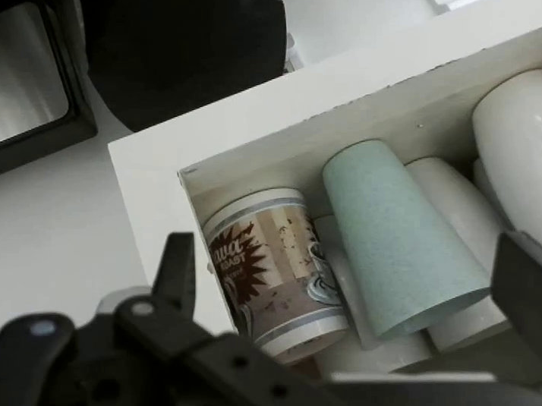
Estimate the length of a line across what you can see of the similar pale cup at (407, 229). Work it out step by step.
True span ~ 7.0 cm
Edges: (345, 251), (443, 217)
Span in pixels = sqrt((443 - 345)**2 + (251 - 217)**2) = 104 px
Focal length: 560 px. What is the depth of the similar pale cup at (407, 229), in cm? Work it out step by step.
Depth = focal length * true span / span in pixels = 560 * 7.0 / 104 = 37.7 cm
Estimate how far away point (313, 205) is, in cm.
46.4
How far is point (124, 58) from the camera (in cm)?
53.9
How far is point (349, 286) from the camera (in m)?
0.419
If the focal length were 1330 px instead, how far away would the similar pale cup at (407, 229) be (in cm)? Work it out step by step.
Depth = focal length * true span / span in pixels = 1330 * 7.0 / 104 = 89.5 cm
